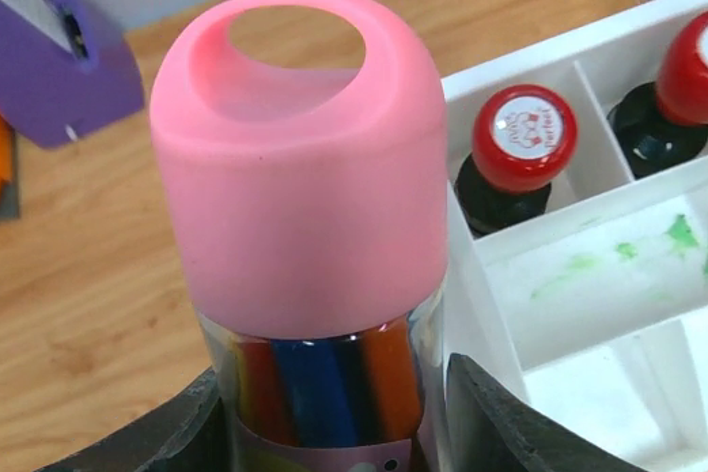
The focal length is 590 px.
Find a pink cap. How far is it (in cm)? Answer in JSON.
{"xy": [301, 151], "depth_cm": 8.1}
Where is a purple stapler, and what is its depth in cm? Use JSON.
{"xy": [40, 46], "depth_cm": 42.8}
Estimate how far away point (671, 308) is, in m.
0.25
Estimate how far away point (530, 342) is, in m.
0.26
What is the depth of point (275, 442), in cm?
10.4
